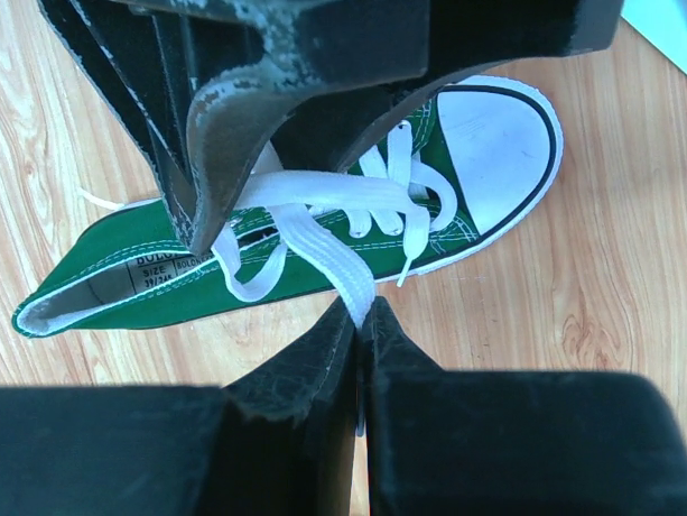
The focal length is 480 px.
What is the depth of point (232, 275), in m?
0.194
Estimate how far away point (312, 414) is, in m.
0.066
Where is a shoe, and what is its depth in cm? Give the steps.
Pixel: (467, 171)
Edges: (22, 333), (561, 152)
Apparent span = sqrt((561 - 22)**2 + (333 - 152)**2) = 569 px
Real span ~ 25.3 cm
Depth = focal length * real span / apparent span = 480 * 25.3 / 569 = 21.3 cm
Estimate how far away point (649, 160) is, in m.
0.266
